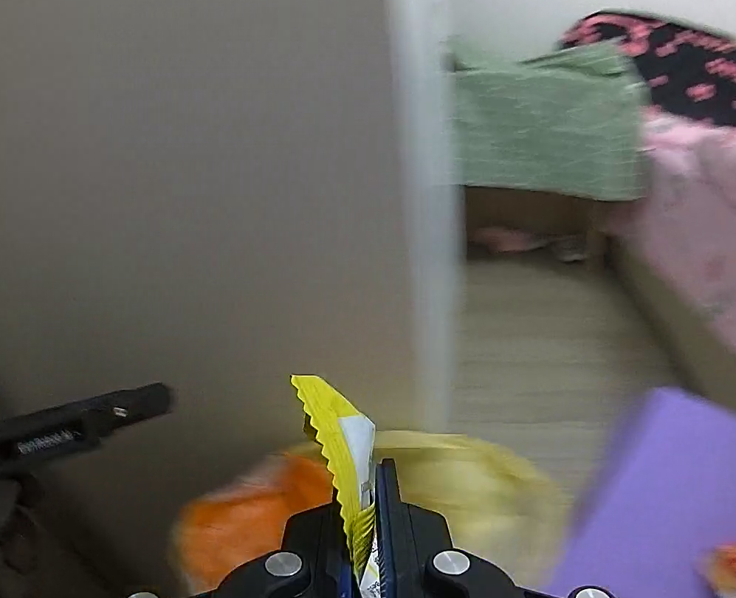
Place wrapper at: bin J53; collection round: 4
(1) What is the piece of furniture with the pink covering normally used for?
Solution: Sleeping or resting
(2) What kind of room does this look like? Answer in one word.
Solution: Bedroom
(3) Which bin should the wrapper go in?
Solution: Bin J53
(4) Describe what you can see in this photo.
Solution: A gripper holds a small yellow and white wrapper, with a yellowish bag and something orange below it. A plain grey surface fills much of the left side, and a flat purple object is at the lower right. Further back are a green cloth and pink bedding, and parts of the view are blurred.
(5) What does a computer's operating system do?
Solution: It manages the computer's hardware and lets other programs run.
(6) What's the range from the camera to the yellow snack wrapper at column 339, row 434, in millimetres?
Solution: Estimated at 108 millimetres.
